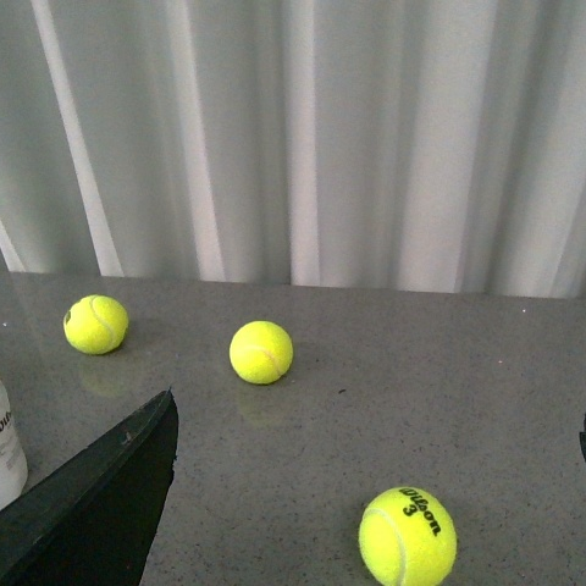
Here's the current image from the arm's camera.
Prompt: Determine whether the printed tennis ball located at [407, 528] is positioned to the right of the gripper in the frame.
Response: yes

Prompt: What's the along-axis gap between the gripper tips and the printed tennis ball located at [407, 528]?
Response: 117 mm

